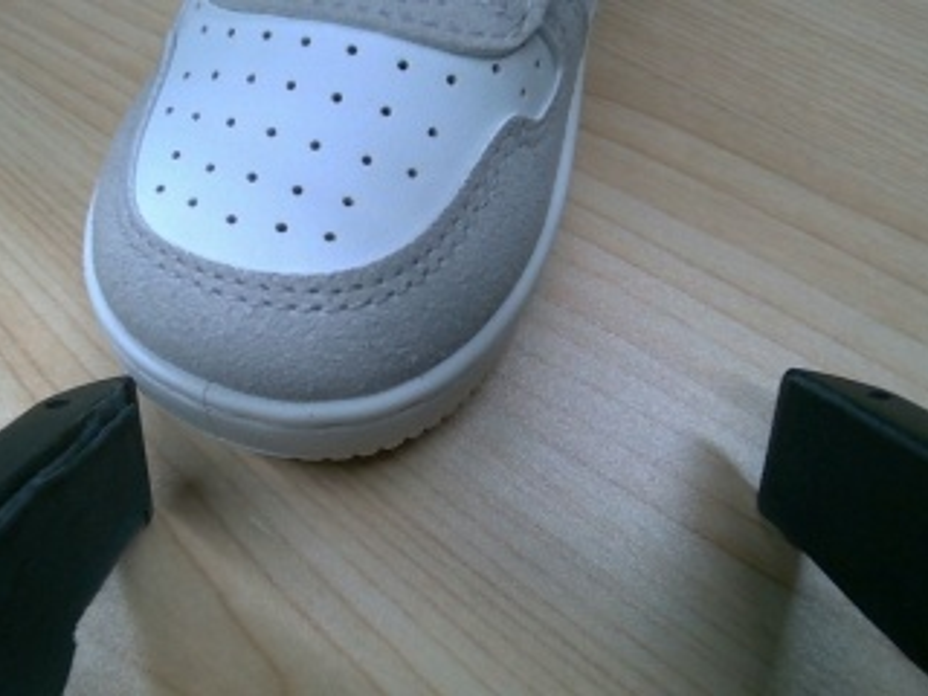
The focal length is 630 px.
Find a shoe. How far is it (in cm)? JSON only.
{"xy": [326, 210], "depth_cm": 8.3}
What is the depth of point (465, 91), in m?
0.09
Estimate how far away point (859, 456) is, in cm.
7.1
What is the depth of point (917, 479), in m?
0.06
